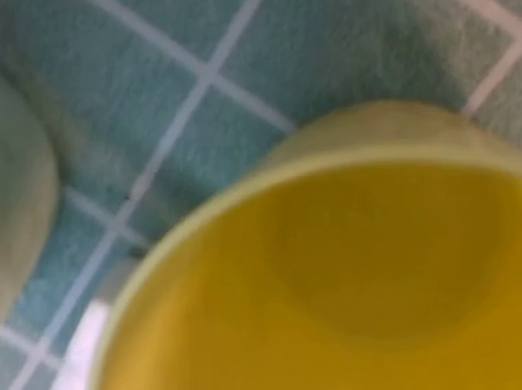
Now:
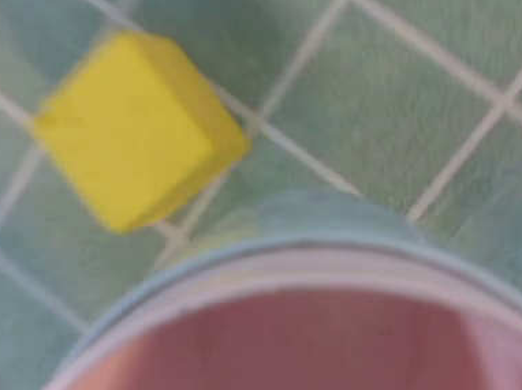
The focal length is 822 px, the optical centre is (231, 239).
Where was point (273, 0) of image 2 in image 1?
out of view
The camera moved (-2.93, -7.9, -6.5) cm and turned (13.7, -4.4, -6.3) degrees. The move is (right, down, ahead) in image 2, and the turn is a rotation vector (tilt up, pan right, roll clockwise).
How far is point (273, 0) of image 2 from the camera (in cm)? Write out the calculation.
In image 1: out of view, so can't triangulate
Depth ≈ 24.7 cm
